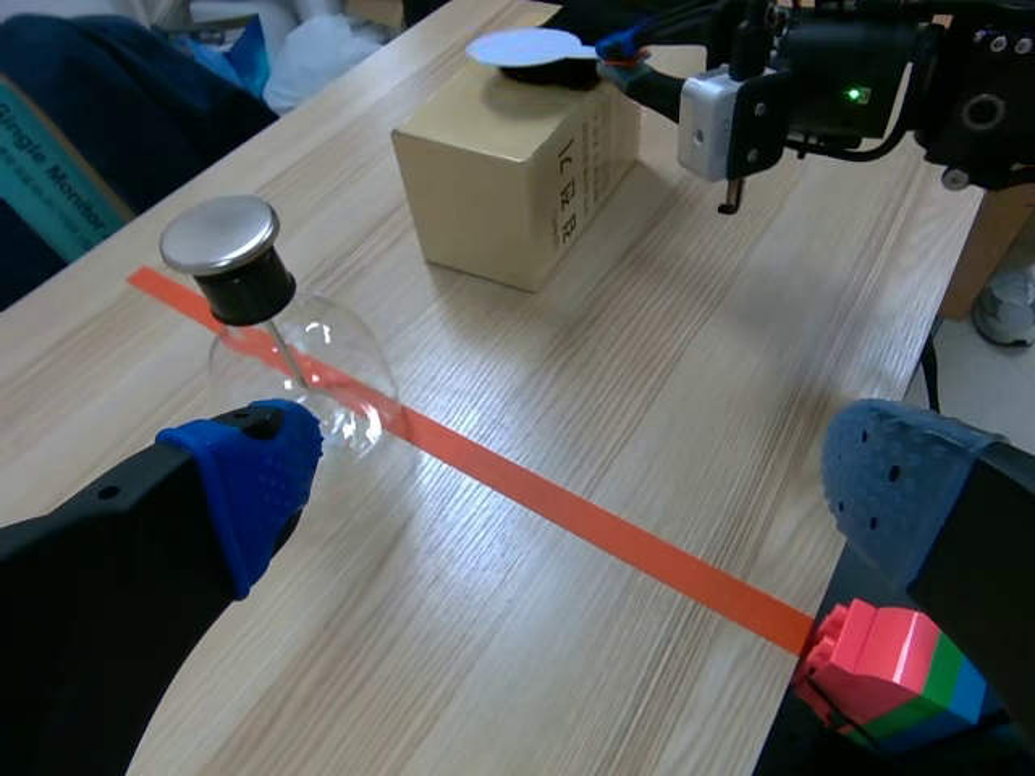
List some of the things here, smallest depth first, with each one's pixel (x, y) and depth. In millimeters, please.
- colorful toy block: [890, 673]; 247 mm
- clear glass bottle: [278, 340]; 296 mm
- orange tape strip: [777, 621]; 296 mm
- beige cardboard box: [502, 177]; 373 mm
- white plastic bag: [321, 49]; 2082 mm

